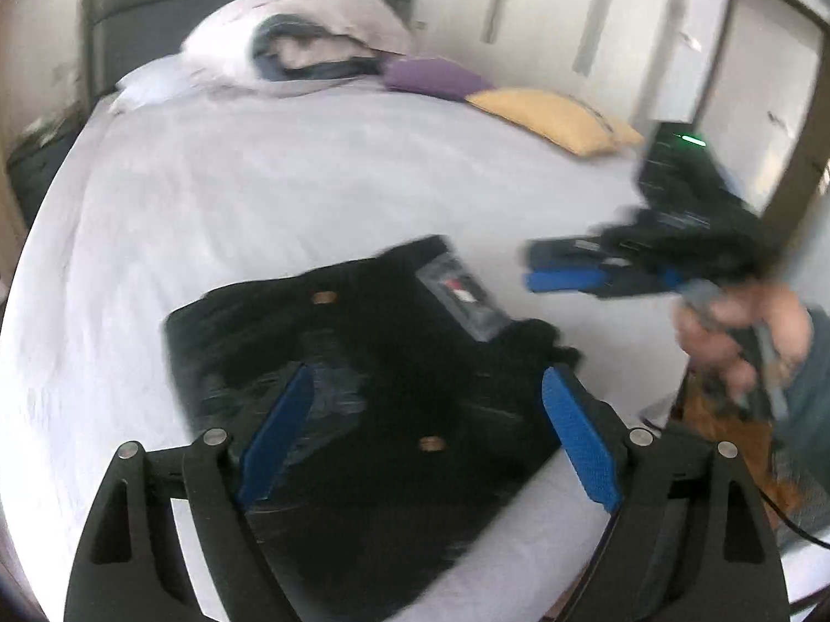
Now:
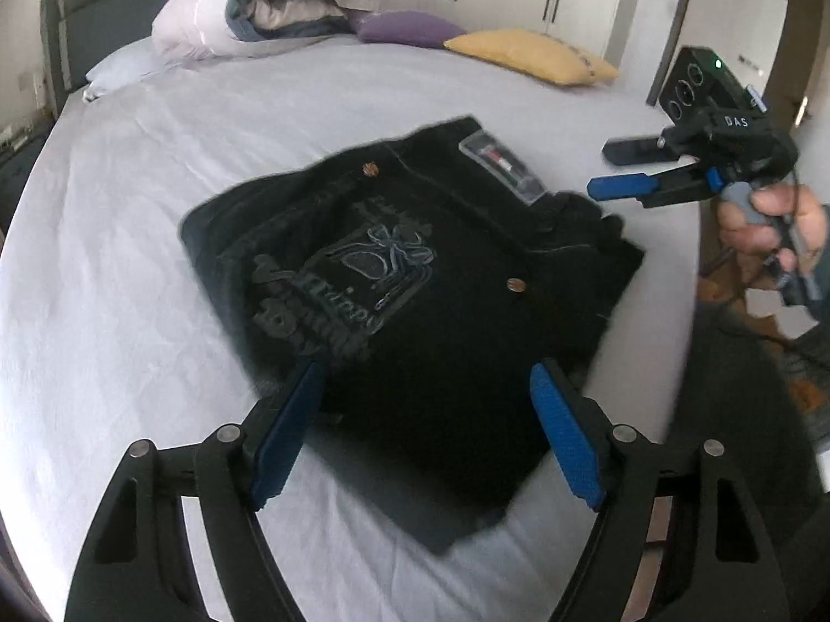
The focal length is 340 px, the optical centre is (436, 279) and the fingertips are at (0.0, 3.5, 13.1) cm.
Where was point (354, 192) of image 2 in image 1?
[308, 319]
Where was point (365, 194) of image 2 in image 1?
[318, 323]
